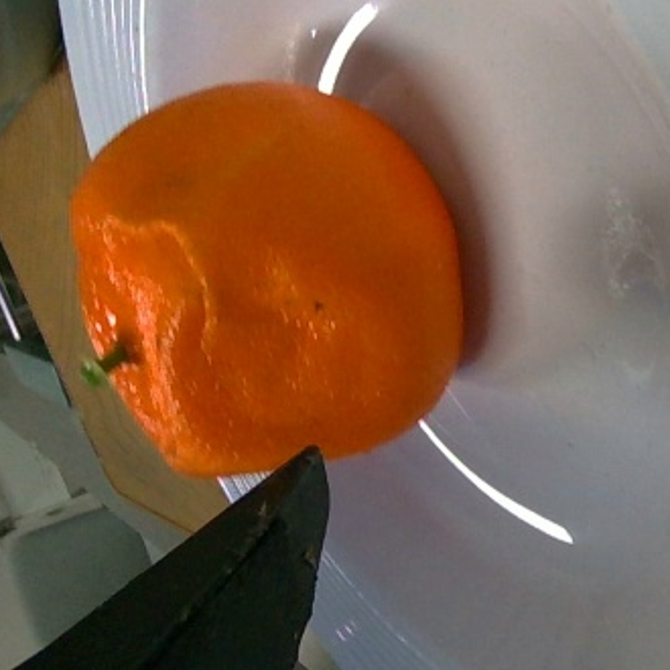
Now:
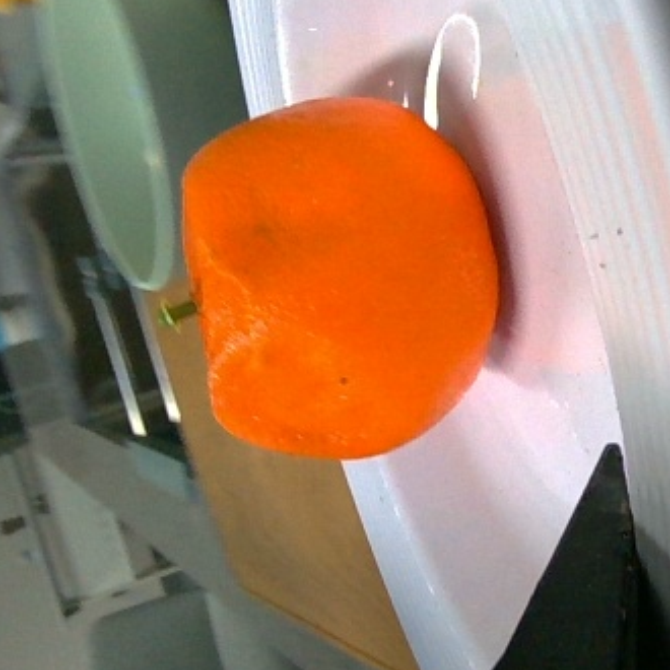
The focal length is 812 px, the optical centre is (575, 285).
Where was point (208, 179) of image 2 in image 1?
moved
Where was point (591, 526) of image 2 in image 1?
on the gripper
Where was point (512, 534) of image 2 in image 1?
hidden
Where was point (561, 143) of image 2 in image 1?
moved
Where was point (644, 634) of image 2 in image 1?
on the gripper
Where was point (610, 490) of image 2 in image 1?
on the gripper
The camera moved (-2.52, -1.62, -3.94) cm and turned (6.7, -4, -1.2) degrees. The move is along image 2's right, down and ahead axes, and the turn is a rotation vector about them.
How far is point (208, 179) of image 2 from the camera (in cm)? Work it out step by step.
Match in image 1: it moved, so can't triangulate
Depth ≈ 13.9 cm
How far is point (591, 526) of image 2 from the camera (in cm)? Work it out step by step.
Match in image 1: it moves with the camera, so can't triangulate
Depth ≈ 8.4 cm
